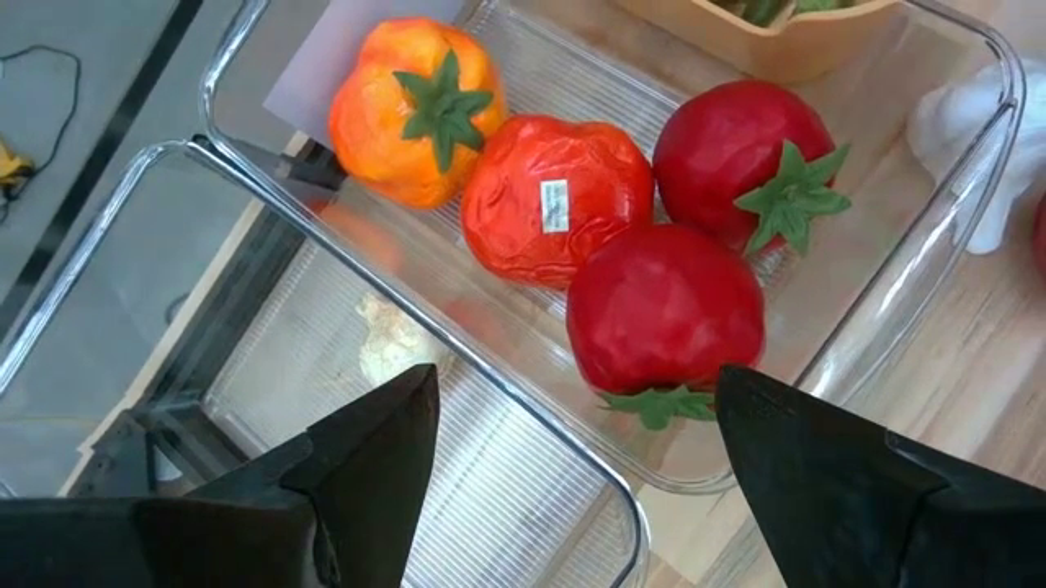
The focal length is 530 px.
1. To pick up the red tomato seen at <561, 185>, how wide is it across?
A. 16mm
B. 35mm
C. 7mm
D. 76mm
D.
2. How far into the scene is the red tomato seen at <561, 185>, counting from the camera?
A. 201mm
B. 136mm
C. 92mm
A.
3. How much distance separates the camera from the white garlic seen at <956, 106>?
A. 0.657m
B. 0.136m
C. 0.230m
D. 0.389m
C.
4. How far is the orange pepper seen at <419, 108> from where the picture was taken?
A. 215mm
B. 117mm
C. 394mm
A.
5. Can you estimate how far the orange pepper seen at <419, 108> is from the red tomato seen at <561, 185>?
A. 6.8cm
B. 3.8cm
A.
